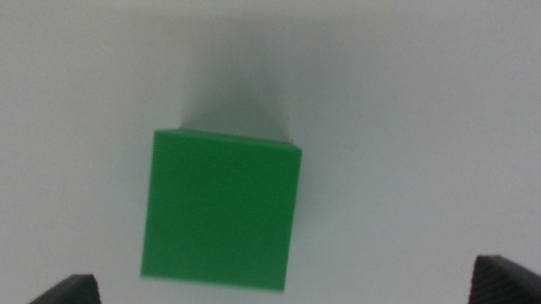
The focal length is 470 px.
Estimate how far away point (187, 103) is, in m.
0.202
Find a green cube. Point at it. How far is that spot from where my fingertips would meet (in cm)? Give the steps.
Where the fingertips would meet: pixel (283, 300), depth ≈ 11.9 cm
Green cube: pixel (220, 210), depth ≈ 15.6 cm
Forward = object depth − fingertip depth = 15.6 − 11.9 = 3.7 cm
Right of the fingertips ≈ -2.0 cm
Down from the fingertips ≈ -2.1 cm
Distance = √(forward² + right² + down²) = √(3.7² + (-2.0)² + (-2.1)²) = 4.7 cm
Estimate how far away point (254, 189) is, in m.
0.155
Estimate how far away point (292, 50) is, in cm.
20.1
